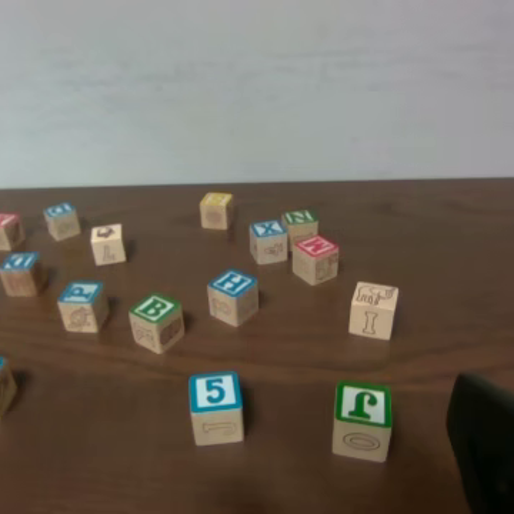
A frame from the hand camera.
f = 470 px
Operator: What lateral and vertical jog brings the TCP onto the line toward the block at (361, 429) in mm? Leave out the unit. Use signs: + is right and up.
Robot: [86, -120]
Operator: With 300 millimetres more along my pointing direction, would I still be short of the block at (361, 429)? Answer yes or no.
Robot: no
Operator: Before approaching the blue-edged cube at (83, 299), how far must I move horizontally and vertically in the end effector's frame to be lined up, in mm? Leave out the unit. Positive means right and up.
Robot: [-99, -116]
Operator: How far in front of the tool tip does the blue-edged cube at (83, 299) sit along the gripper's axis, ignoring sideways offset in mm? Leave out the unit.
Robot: 251
